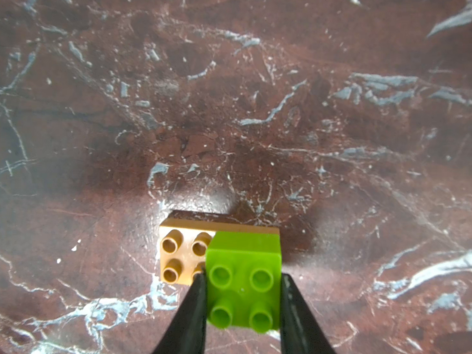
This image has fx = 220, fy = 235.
Find the gripper displacement, left-right and up-down in the camera view, that aligns it with the small lime green four-stud brick near (244, 271). Report lengths in cm. Roughly is fine. Reply in plain English.
Answer: Approximately 0 centimetres right and 1 centimetre up.
Is the gripper lined up with the tan oblong brick near (181, 255) to within 2 centimetres? (yes/no)
Answer: No
Determine if the end effector, advanced 0.93 centimetres along its pointing direction, would still be short of the tan oblong brick near (181, 255). (yes/no)
Answer: Yes
